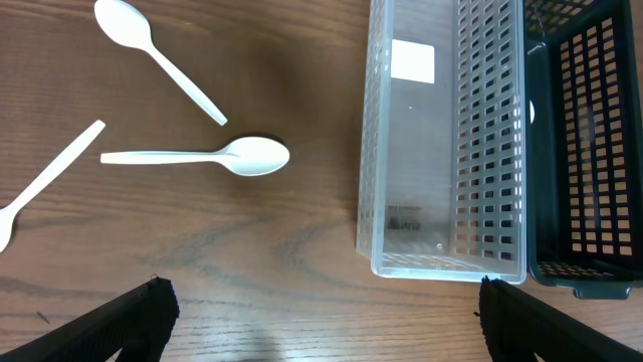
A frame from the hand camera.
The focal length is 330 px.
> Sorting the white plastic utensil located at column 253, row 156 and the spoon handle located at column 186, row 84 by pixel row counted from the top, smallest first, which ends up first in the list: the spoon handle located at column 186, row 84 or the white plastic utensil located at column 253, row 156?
the spoon handle
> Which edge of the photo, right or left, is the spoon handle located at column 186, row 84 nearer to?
left
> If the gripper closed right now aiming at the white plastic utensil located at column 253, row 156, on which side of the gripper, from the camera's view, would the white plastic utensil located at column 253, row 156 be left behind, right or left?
left
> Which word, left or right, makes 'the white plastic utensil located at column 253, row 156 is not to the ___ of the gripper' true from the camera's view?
right
